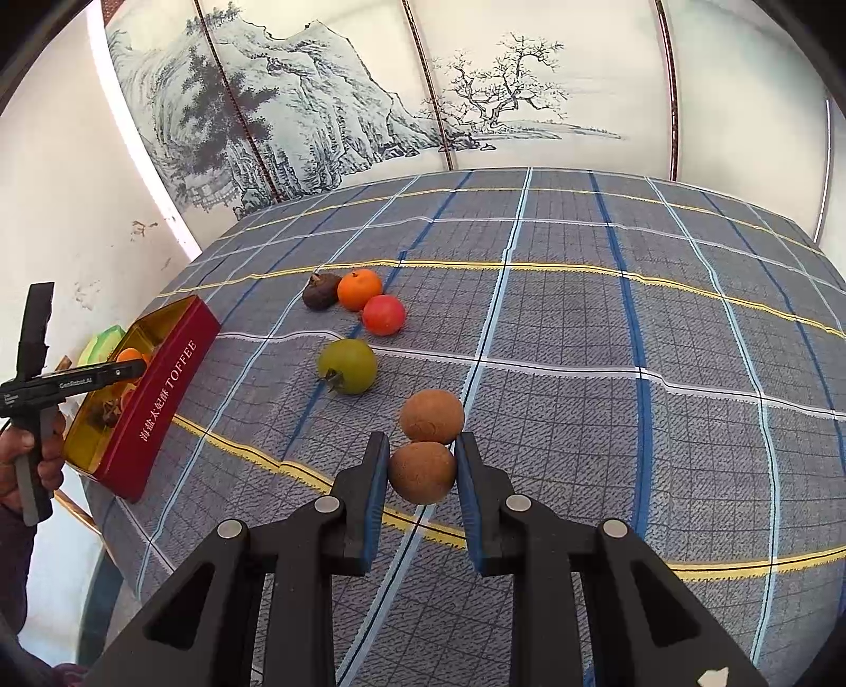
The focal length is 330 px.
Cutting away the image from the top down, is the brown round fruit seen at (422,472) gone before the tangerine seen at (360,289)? no
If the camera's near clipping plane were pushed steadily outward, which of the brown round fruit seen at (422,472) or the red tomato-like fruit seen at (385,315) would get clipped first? the brown round fruit
